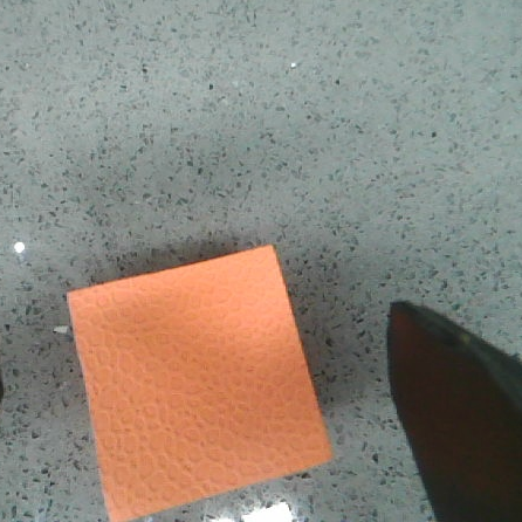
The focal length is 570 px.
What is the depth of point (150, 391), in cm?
14.9
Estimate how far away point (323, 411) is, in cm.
20.9
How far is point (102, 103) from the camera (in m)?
0.240
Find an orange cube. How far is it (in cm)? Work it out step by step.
Location: (205, 405)
Opposite edges: (169, 269), (222, 491)
Size in pixels = sqrt((222 - 169)**2 + (491 - 269)**2) = 228 px
Physical size ~ 5.8 cm
Distance from the camera = focal length * physical size / size in pixels = 570 * 5.8 / 228 = 14.5 cm
